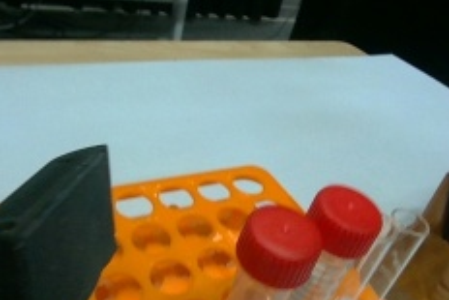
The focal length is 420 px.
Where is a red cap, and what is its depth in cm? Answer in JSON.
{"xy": [277, 242], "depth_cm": 10.4}
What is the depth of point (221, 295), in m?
0.177
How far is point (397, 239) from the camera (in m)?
0.157
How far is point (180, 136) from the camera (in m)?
0.350
